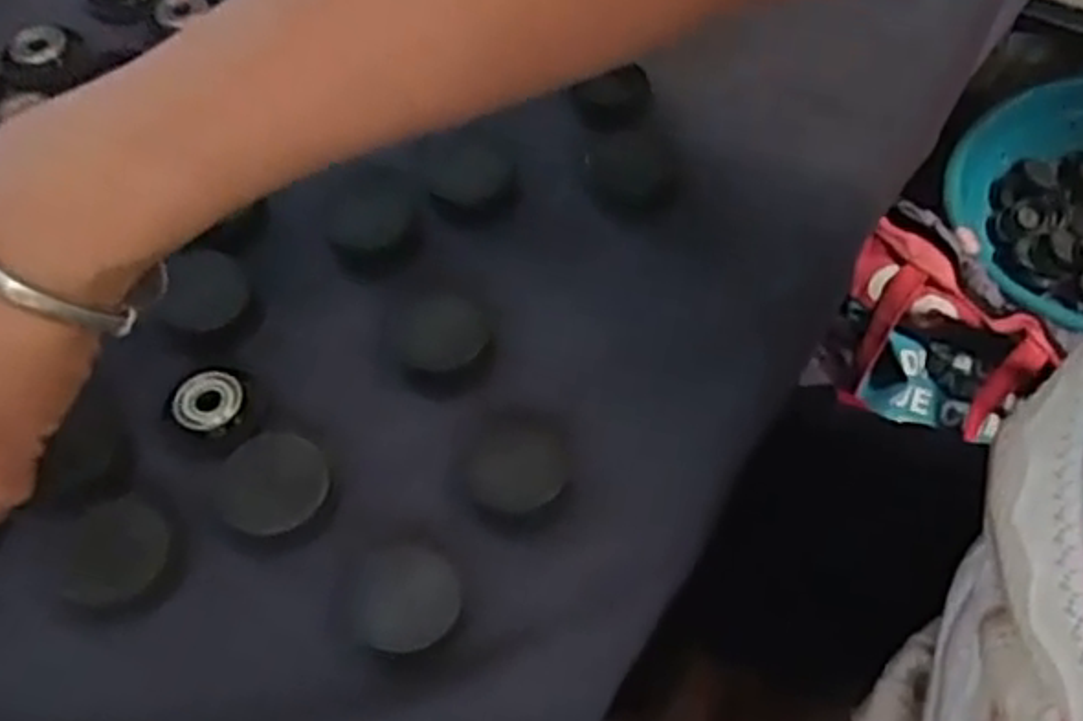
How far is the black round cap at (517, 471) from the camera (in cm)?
35.9
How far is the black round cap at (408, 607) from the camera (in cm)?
33.4
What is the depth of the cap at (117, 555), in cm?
33.5
